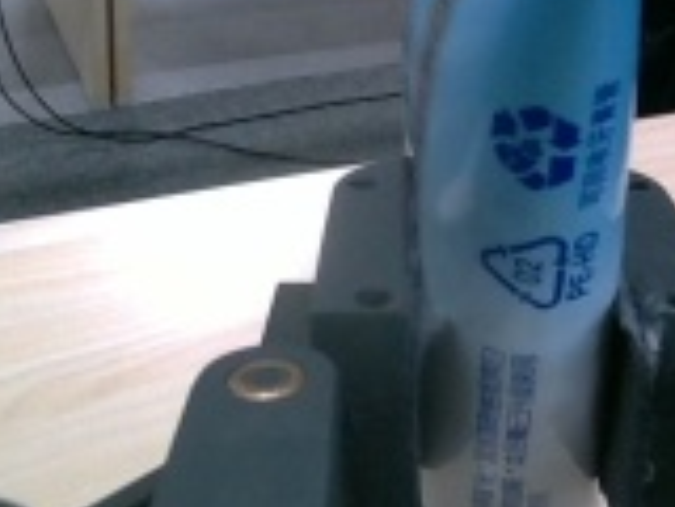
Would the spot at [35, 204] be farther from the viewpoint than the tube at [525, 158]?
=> yes
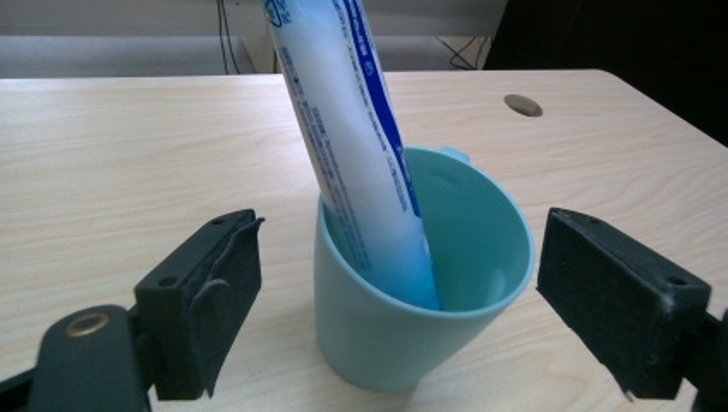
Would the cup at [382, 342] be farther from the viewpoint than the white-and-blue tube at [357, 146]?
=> yes
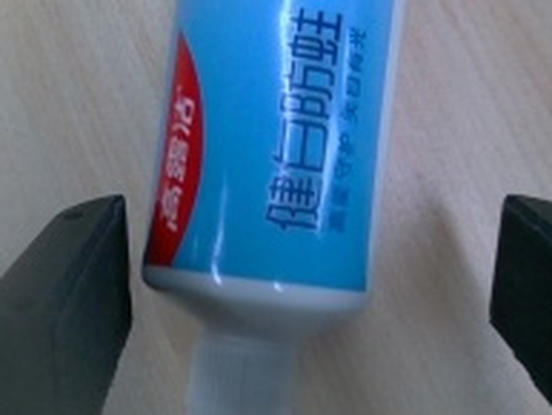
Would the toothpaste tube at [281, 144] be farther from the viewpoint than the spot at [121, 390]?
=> no
